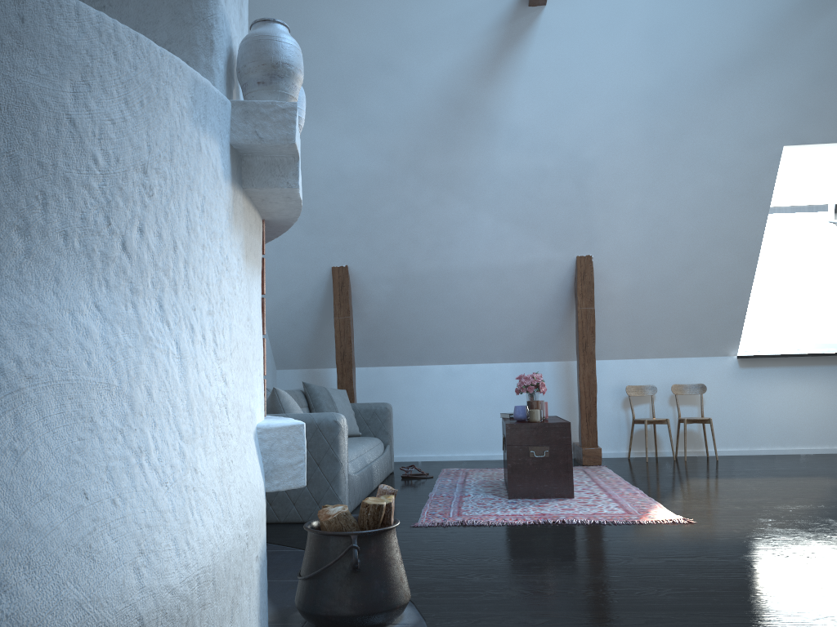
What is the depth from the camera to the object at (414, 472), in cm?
594.9
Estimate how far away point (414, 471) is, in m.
6.063
